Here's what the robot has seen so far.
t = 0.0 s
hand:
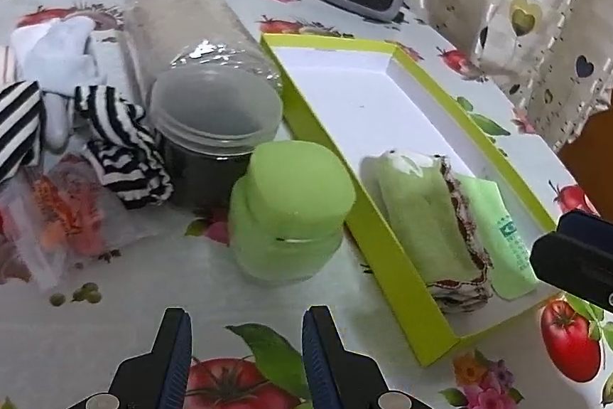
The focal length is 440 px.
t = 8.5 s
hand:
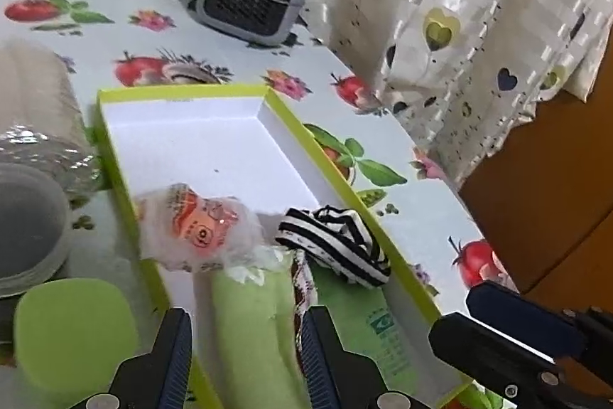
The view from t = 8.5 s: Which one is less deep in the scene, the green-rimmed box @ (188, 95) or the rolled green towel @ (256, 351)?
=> rolled green towel
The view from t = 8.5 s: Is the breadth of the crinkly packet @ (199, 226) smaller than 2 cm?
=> no
